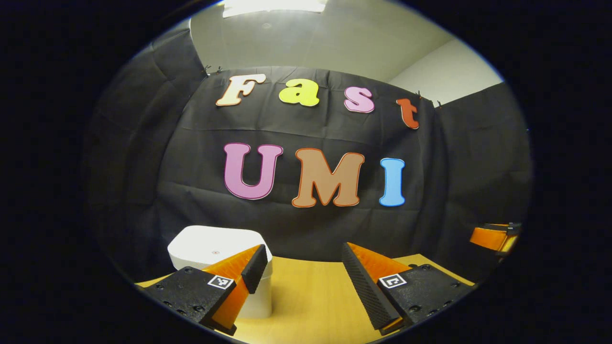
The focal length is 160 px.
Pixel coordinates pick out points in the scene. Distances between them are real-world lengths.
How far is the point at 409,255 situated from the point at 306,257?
58.0 cm

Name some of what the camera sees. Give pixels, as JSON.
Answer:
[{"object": "white rounded plastic bin", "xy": [217, 246]}, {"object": "pale wooden table", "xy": [311, 296]}]

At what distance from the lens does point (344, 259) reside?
0.419 ft

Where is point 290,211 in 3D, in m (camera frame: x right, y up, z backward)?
(-0.072, -0.199, -0.680)

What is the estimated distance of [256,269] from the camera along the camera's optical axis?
0.10 meters

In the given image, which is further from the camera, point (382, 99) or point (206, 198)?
point (382, 99)

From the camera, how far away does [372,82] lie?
744 millimetres

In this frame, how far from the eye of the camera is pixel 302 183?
685 mm

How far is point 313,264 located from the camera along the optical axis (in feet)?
1.94

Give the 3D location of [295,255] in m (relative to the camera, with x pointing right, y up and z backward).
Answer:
(-0.055, -0.477, -0.668)

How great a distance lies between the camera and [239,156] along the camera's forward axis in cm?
68.1

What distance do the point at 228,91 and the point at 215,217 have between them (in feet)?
2.76

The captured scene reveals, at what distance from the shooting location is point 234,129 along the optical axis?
0.69m

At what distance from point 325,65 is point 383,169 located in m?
1.95

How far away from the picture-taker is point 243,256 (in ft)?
0.35

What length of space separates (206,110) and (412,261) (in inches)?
58.83
